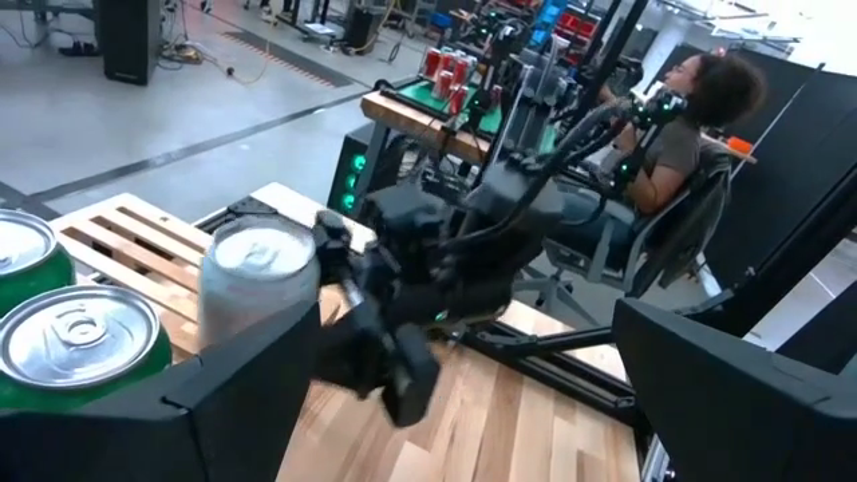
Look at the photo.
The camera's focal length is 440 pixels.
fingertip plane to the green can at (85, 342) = 5.0 centimeters
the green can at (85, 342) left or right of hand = left
